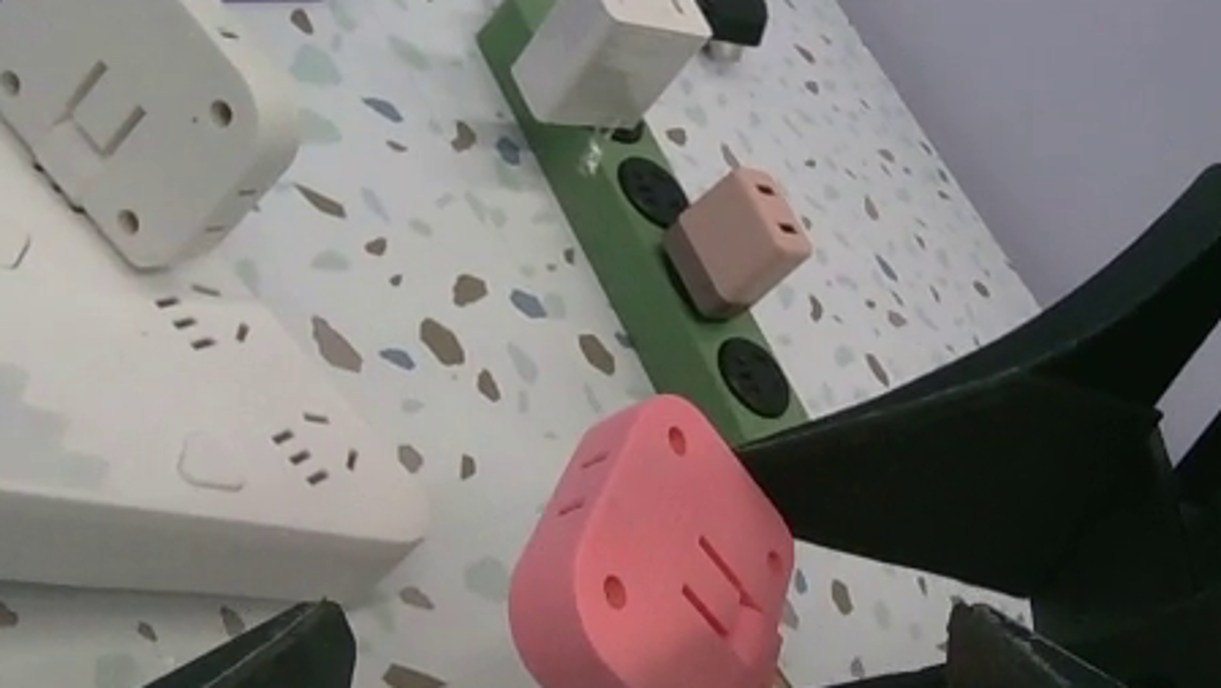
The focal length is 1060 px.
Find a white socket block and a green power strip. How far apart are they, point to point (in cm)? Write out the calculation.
White socket block: at (621, 31), depth: about 38.1 cm
Green power strip: at (713, 363), depth: about 40.6 cm
Gap in the image plane: about 12.2 cm
Depth gap = 40.6 - 38.1 = 2.5 cm
Straight-line distance = sqrt(gap in the image plane^2 + depth gap^2) = sqrt(12.2^2 + 2.5^2) = 12.5 cm
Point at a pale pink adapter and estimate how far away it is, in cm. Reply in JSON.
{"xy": [651, 575], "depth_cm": 18.6}
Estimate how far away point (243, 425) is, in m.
0.244
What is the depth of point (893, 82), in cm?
86.0
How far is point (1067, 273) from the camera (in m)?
0.810
